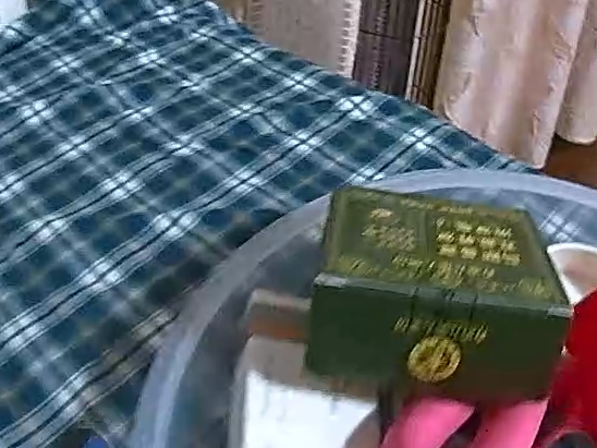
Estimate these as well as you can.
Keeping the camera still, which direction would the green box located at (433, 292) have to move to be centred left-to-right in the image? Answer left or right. Left
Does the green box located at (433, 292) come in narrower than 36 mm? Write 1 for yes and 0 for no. 0
